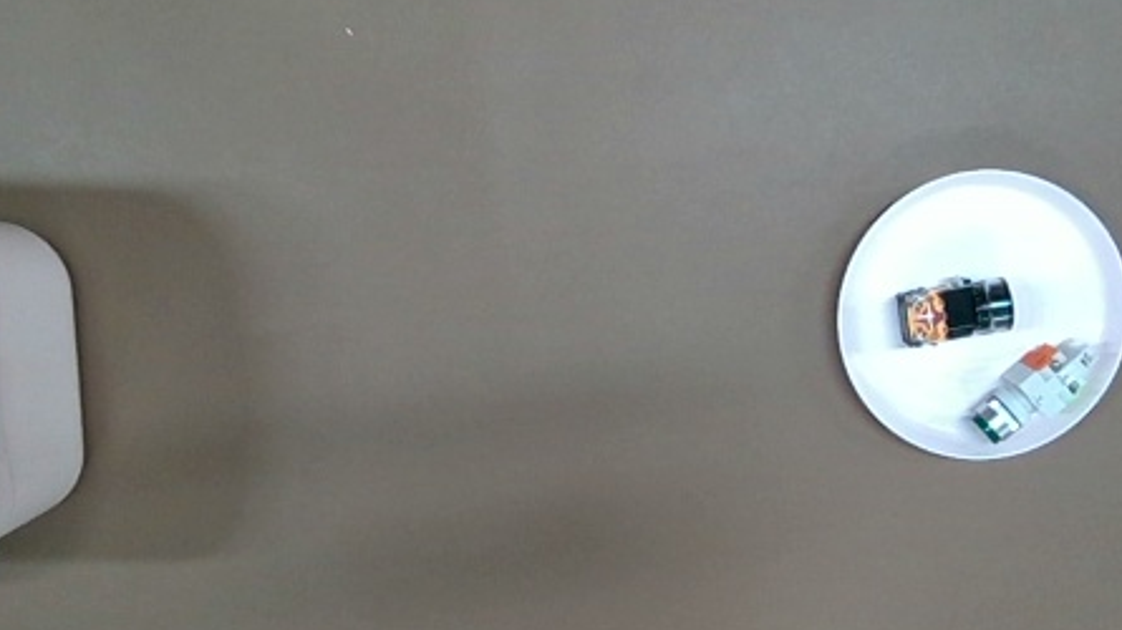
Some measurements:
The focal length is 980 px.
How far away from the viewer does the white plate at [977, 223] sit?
62.1 cm
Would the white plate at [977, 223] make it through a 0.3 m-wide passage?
yes
